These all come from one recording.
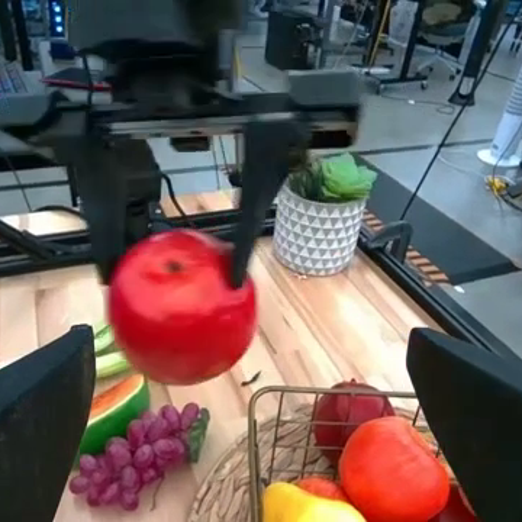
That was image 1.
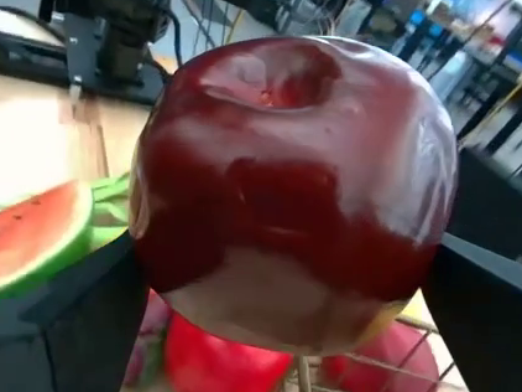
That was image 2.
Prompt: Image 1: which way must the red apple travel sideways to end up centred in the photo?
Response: right

